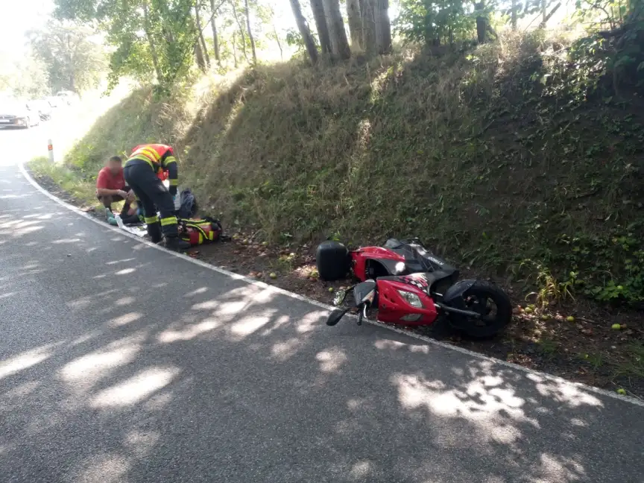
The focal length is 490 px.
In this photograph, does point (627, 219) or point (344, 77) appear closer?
point (627, 219)

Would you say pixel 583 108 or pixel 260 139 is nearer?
pixel 583 108

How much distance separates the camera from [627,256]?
5.73m

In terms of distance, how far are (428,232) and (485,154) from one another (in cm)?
163

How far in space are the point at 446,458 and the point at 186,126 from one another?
42.4 feet

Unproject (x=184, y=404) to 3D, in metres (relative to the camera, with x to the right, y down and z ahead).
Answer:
(-1.02, 1.21, 3.66)

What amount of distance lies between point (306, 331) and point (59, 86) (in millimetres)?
61646

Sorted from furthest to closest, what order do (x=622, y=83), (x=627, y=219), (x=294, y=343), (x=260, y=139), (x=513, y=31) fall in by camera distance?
1. (x=260, y=139)
2. (x=513, y=31)
3. (x=622, y=83)
4. (x=627, y=219)
5. (x=294, y=343)

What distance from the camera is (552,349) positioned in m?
4.71

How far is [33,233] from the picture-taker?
340 inches

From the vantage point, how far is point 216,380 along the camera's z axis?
4000 mm

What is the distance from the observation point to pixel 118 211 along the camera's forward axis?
405 inches

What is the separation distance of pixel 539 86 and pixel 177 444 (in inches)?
303

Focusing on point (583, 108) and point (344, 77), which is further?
point (344, 77)

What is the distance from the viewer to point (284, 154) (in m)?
10.5

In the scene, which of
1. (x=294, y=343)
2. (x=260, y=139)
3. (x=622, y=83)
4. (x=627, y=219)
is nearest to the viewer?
(x=294, y=343)

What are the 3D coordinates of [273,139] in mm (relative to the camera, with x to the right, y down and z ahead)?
(-1089, -2269, 11008)

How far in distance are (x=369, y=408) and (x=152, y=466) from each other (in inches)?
60.1

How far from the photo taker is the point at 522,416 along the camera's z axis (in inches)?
141

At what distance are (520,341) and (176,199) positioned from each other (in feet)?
23.3

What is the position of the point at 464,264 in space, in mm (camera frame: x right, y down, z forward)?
(1933, 308, 6684)

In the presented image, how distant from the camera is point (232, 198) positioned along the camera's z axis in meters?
9.98

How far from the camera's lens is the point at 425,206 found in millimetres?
7637
